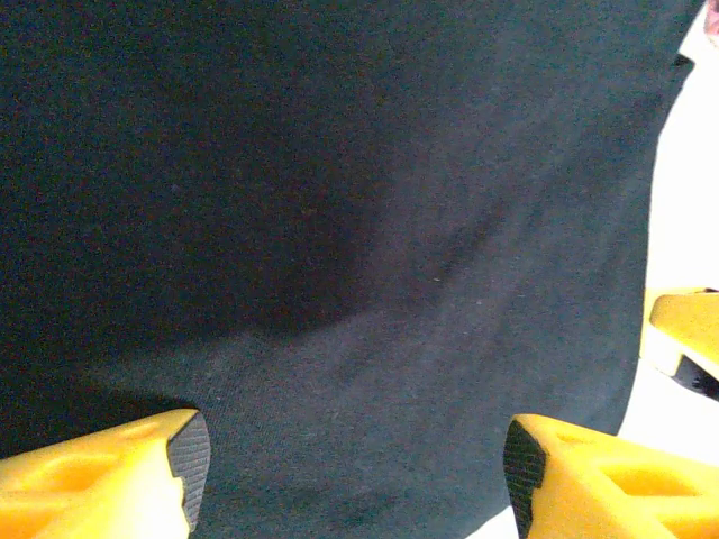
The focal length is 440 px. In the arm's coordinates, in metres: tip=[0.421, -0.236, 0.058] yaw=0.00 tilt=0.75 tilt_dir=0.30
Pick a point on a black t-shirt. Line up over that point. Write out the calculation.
Black t-shirt: pixel (337, 201)
Where the gripper would land: (288, 389)
Gap right in the image ≈ 0.019 m
Gap up in the image ≈ 0.046 m
Image right, in the arm's axes = (cos(yaw), sin(yaw)) = (cos(0.00), sin(0.00)) = (1.000, 0.000)
Image up, in the arm's axes = (-sin(yaw), cos(yaw)) = (0.000, 1.000)
Move = gap right · image right + gap up · image up = 0.019 · (1.000, 0.000) + 0.046 · (0.000, 1.000) = (0.019, 0.046) m
New position = tip + move = (0.421, -0.236) + (0.019, 0.046) = (0.440, -0.190) m
Length of the move = √(0.019² + 0.046²) = 0.050 m
Lined up before moving (within 0.02 m)? 0.050 ≥ 0.02, so no
